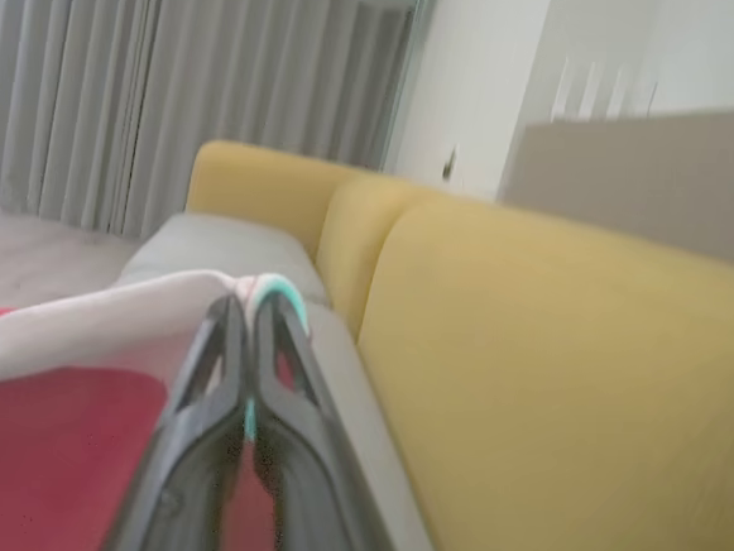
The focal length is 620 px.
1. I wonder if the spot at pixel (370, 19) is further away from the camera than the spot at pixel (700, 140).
Yes
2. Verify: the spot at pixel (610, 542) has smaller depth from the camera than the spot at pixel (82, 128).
Yes
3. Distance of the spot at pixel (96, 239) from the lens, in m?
3.18
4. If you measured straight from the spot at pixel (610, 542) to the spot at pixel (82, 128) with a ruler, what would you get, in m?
3.55
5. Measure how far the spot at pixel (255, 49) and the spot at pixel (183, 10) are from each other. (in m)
0.46
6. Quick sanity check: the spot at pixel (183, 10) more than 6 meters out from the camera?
No
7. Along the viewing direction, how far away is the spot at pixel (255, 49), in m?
3.45
